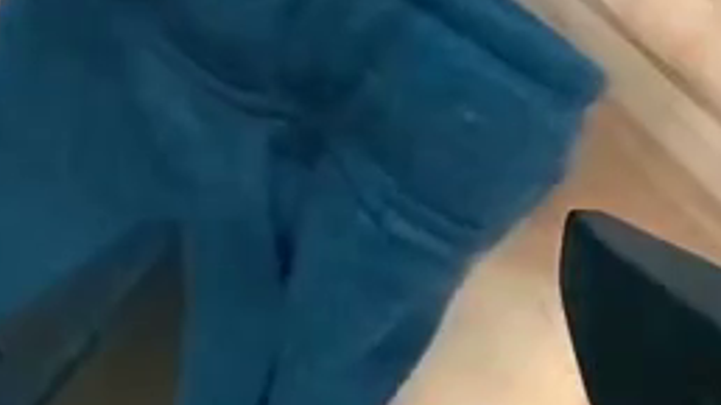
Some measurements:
Operator: How much is the distance from point <250, 124> to point <57, 216> (centimetres)?
Robot: 5.2
Operator: does point <616, 289> sit closer to the lens than point <250, 124> does
Robot: yes
Operator: Which one is more distant from the lens: point <577, 286> or point <711, 202>?
Robot: point <711, 202>
Operator: Give me the depth of point <233, 163>. Give it in centimetres.
Robot: 15.8
Operator: distance from camera to point <57, 216> (centimetres)?
Robot: 18.1
Operator: Estimate the camera's range to point <244, 252>. Give it in centimetres.
Robot: 16.1
